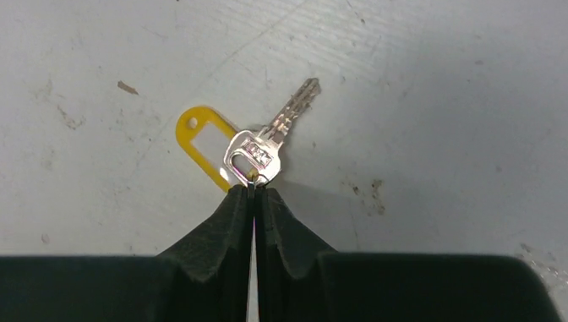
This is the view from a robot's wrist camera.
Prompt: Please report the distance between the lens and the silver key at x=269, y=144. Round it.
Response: Maybe 16cm.

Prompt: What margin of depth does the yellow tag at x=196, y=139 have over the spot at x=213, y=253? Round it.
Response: Estimated 9cm.

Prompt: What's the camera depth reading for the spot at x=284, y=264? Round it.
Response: The camera is 7cm from the spot at x=284, y=264.

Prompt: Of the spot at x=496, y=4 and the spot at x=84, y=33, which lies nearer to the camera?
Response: The spot at x=496, y=4, it seems.

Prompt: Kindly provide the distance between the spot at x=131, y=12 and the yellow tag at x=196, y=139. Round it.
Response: ~7cm

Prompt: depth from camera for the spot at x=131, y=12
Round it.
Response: Its depth is about 17cm.

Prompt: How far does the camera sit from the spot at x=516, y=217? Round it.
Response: Approximately 15cm.

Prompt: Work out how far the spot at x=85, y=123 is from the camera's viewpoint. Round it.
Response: Looks like 19cm.

